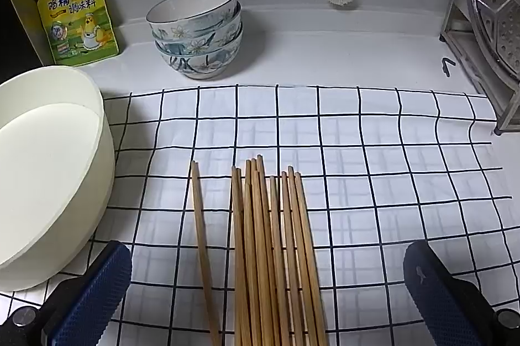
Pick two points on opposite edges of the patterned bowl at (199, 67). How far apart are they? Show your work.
Physical size ≈ 8.7 cm
Edge pixels: (171, 67), (238, 50)
Apparent size = √((238 − 171)² + (67 − 50)²) = 69 px
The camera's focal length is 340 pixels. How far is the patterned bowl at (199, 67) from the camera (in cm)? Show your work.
Distance from the camera = focal length × physical size ÷ apparent size = 340 × 8.7 ÷ 69 = 42.9 cm
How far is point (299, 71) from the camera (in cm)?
44.8
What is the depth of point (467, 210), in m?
0.306
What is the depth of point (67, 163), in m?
0.338
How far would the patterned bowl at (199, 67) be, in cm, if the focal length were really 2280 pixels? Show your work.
Distance from the camera = focal length × physical size ÷ apparent size = 2280 × 8.7 ÷ 69 = 287.5 cm
